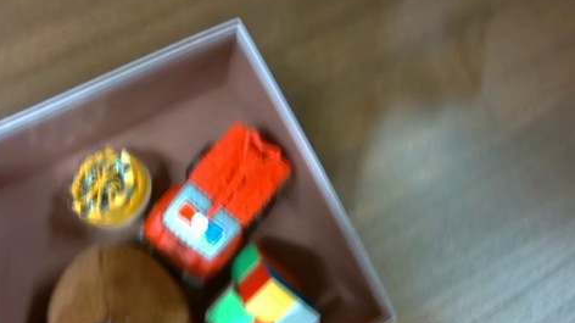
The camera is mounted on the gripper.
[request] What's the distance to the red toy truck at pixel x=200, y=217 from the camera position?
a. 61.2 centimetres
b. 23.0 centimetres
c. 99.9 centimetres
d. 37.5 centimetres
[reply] b
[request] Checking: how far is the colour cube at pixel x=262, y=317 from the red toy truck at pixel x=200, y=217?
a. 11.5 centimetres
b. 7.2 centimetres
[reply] b
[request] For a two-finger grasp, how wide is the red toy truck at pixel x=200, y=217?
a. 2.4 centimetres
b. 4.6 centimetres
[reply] b
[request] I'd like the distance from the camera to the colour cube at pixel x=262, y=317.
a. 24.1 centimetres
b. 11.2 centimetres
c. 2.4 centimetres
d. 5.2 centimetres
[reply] a
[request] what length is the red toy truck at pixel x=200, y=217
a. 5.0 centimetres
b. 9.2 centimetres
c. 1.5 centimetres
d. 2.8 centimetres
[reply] b
